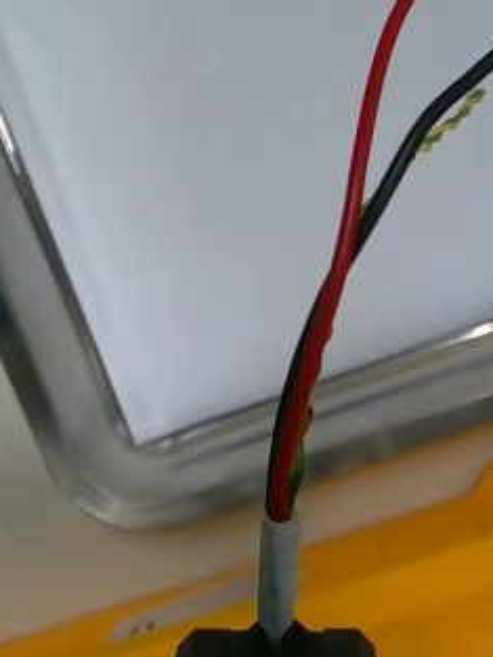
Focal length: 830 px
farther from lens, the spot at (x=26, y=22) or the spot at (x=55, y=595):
the spot at (x=55, y=595)
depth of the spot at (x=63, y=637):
0.33 m
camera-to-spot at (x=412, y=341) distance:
0.30 m
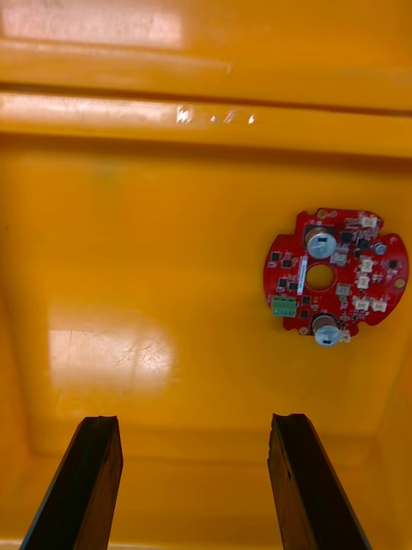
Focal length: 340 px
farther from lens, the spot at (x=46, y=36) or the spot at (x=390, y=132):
the spot at (x=46, y=36)
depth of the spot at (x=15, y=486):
0.27 m
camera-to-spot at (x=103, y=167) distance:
0.20 m
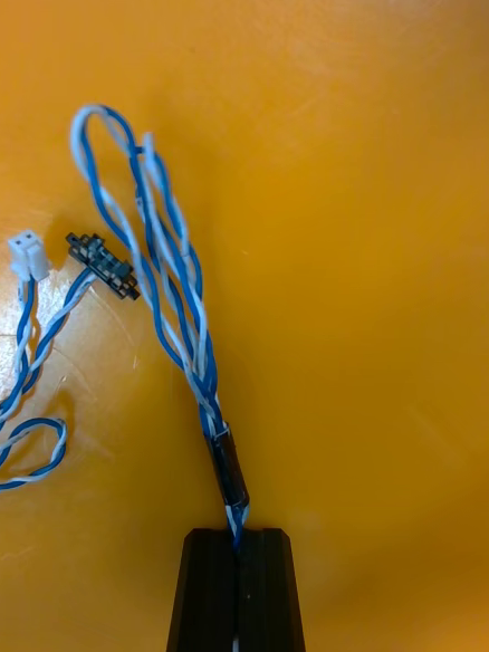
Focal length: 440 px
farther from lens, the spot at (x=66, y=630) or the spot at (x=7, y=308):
the spot at (x=66, y=630)
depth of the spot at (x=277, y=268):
0.08 m
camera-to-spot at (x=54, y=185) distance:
0.08 m
